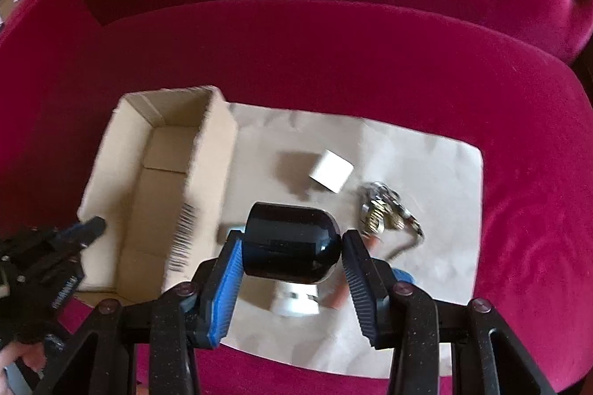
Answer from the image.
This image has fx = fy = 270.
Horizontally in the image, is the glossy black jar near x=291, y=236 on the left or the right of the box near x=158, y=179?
right
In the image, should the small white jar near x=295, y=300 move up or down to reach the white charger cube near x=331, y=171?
up
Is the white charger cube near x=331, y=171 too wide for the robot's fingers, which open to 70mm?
no
